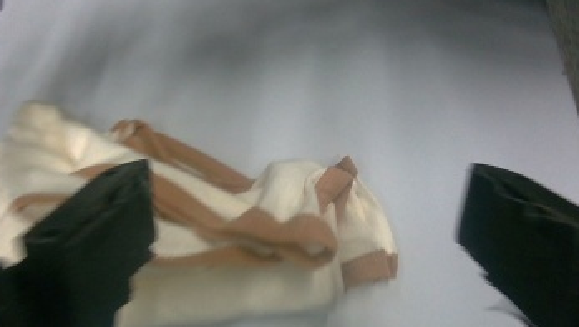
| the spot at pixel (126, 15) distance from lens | 0.276 metres |
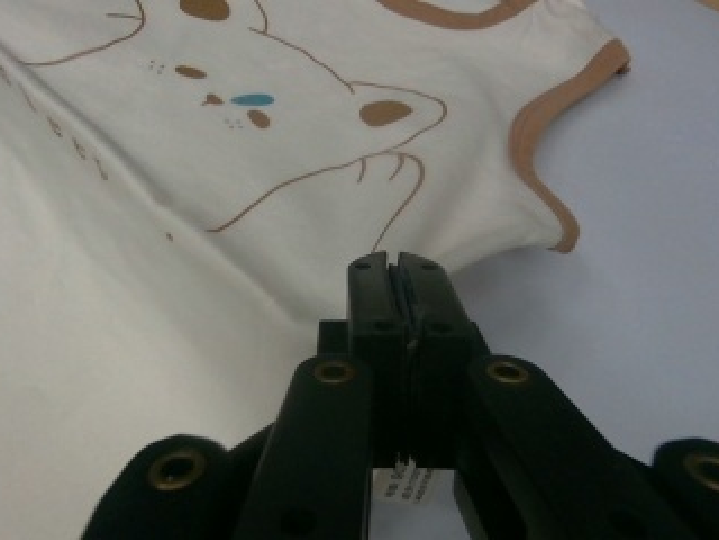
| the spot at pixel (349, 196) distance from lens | 0.183 metres |
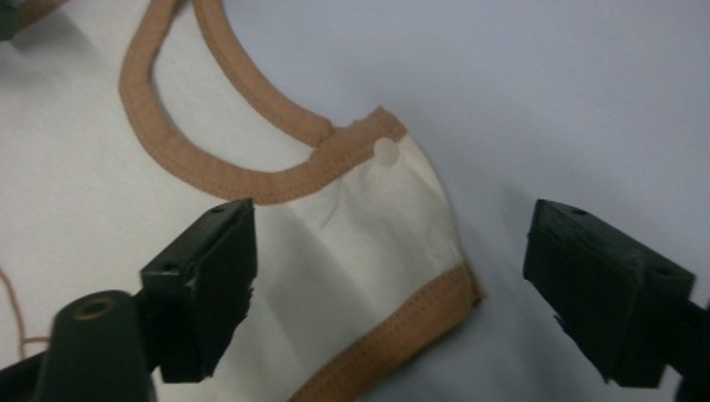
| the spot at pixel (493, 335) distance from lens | 0.104 metres |
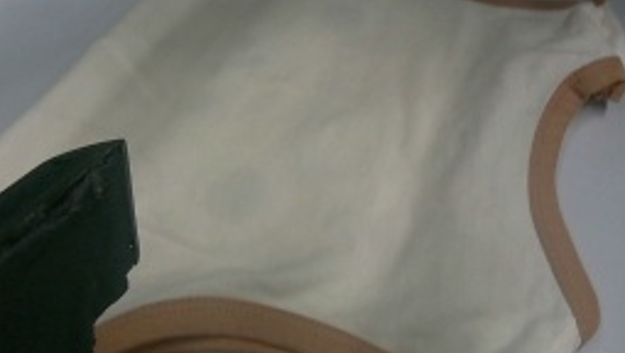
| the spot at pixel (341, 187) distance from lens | 0.211 metres |
